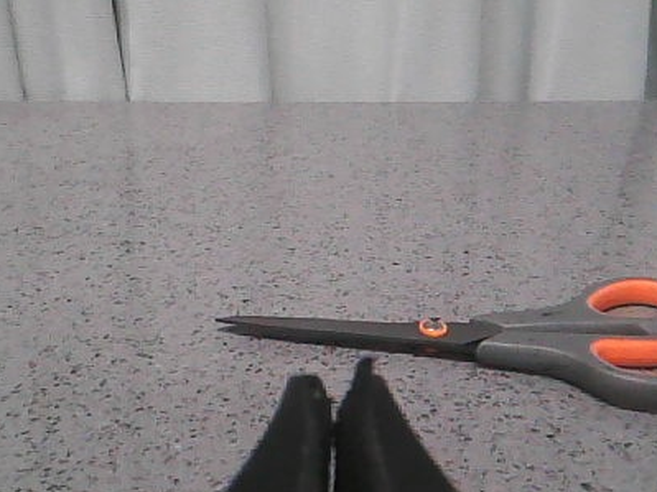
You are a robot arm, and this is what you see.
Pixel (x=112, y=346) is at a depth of 30.0 cm.
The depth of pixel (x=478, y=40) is 59.1 cm.
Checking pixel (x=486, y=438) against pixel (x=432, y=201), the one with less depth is pixel (x=486, y=438).
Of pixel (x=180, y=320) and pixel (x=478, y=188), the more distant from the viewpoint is pixel (x=478, y=188).
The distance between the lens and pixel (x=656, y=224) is 41.0 cm.
